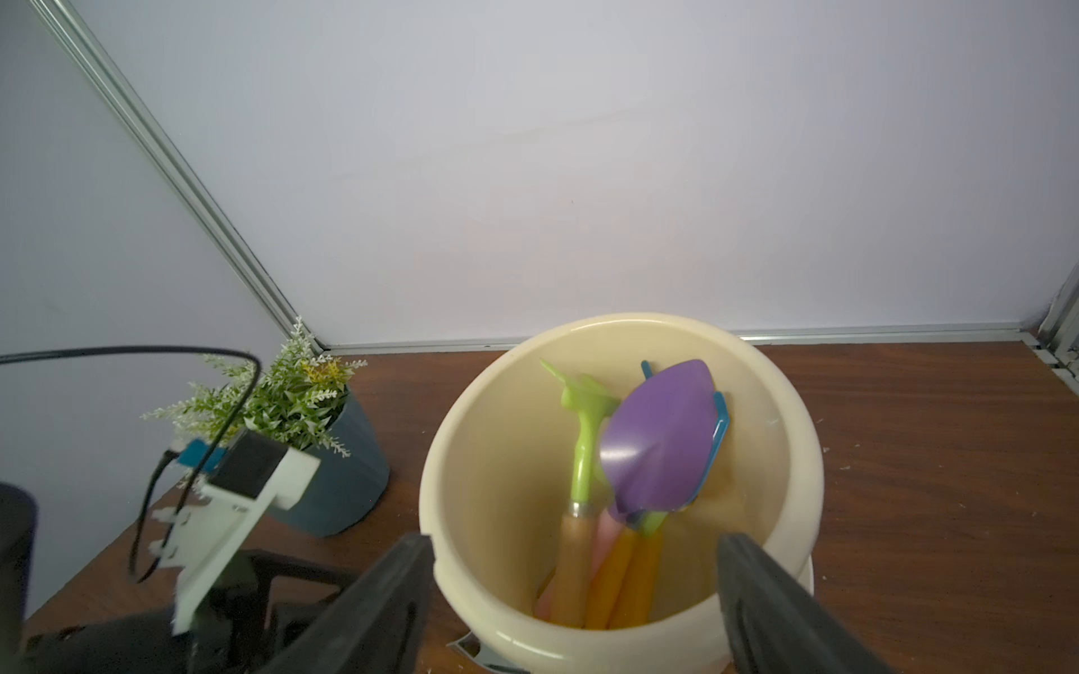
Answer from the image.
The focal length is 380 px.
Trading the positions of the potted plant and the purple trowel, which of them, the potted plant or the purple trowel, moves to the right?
the potted plant
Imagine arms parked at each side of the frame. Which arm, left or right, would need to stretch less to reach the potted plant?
left
